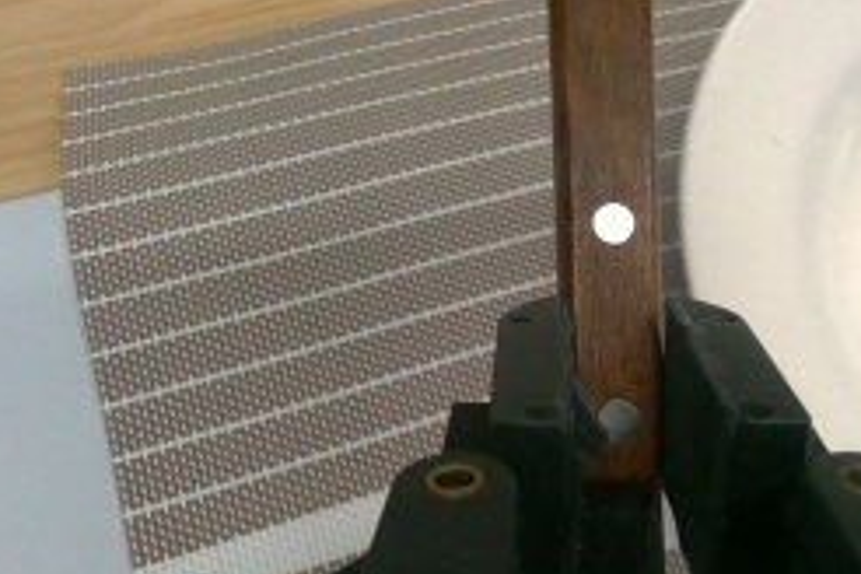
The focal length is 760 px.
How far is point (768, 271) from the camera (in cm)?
17.1
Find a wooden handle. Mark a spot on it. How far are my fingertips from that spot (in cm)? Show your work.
Where the fingertips would meet: at (607, 367), depth ≈ 11.2 cm
Wooden handle: at (614, 288), depth ≈ 9.3 cm
Forward = object depth - fingertip depth = 9.3 - 11.2 = -1.9 cm
Right of the fingertips ≈ -0.1 cm
Down from the fingertips ≈ -1.0 cm
Straight-line distance = √(forward² + right² + down²) = √((-1.9)² + (-0.1)² + (-1.0)²) = 2.1 cm
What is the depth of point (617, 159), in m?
0.09
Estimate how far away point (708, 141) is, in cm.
17.3
